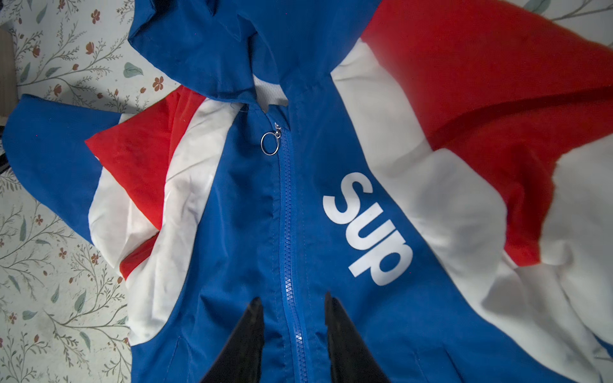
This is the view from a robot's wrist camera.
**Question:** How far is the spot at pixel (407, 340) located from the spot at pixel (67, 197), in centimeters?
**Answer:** The actual distance between the spot at pixel (407, 340) and the spot at pixel (67, 197) is close to 35.2 centimeters.

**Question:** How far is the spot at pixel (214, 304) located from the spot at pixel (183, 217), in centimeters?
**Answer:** The actual distance between the spot at pixel (214, 304) and the spot at pixel (183, 217) is close to 8.0 centimeters.

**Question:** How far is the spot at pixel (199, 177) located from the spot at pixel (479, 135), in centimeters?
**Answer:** The actual distance between the spot at pixel (199, 177) and the spot at pixel (479, 135) is close to 21.8 centimeters.

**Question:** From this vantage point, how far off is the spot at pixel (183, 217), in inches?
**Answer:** The distance between the lens and the spot at pixel (183, 217) is 7.2 inches.

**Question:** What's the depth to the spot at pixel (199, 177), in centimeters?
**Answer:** The spot at pixel (199, 177) has a depth from the camera of 18.9 centimeters.

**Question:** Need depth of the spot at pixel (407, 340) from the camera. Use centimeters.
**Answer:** From the viewpoint of this photo, the spot at pixel (407, 340) is 15.8 centimeters away.

